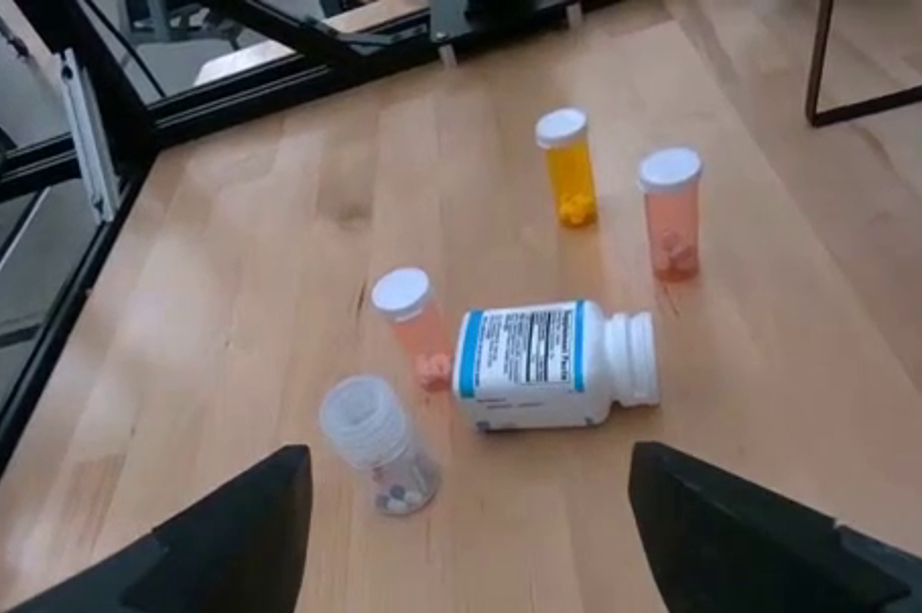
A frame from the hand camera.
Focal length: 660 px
Input: Measured horizontally, which is nearer the left border of the photo: the pink bottle at pixel 399,295 or the small orange bottle at pixel 561,124?
Output: The pink bottle.
Input: To have a horizontal scan of the image reach the small orange bottle at pixel 561,124 only after the pink bottle at pixel 399,295, should it begin at the right or left edge?
Output: Left.
